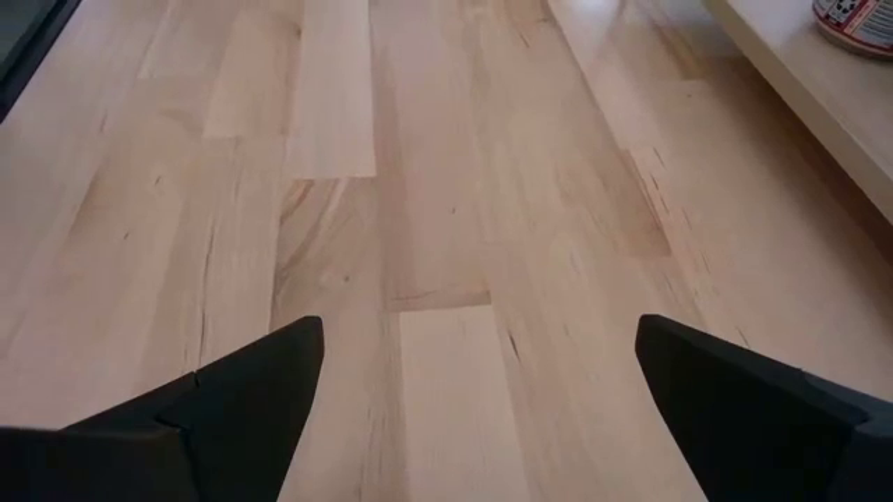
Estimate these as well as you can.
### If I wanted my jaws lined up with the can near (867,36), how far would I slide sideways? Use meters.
0.213 to the right

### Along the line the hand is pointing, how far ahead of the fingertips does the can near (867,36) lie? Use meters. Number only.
0.168

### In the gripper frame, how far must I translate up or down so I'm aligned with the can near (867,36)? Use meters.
0.080 up

